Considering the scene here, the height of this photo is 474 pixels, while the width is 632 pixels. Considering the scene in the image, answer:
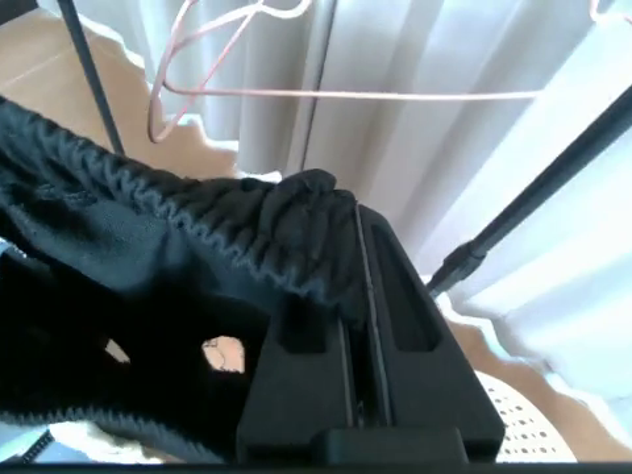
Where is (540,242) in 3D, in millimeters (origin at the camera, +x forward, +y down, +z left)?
(962, 13, -501)

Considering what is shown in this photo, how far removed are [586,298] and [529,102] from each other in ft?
1.700

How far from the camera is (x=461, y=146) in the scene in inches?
36.78

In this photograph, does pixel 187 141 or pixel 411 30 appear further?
pixel 187 141

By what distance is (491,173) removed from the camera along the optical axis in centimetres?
92.7

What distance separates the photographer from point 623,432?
1.270 meters

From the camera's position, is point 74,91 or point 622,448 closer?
point 622,448

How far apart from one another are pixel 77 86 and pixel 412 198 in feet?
4.197

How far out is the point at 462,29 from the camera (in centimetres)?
72.9

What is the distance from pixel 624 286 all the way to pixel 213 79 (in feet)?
3.818

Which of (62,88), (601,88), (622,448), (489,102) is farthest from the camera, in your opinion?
(62,88)

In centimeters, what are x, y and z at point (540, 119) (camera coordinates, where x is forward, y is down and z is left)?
(77.8, -21.3, -40.6)

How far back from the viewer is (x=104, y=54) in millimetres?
1660

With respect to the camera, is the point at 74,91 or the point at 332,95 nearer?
the point at 332,95

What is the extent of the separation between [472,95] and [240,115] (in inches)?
26.44

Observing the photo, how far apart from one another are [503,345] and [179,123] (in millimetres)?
1328

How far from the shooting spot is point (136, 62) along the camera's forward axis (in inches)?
65.08

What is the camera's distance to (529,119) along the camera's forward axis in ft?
2.565

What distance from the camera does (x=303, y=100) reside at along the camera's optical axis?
1.018 m

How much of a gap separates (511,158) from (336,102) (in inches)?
15.87

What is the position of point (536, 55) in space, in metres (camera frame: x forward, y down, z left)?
(0.700, -0.295, -0.360)

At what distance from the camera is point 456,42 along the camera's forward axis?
29.69 inches

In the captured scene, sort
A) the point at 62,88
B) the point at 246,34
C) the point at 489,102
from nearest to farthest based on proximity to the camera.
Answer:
the point at 489,102, the point at 246,34, the point at 62,88
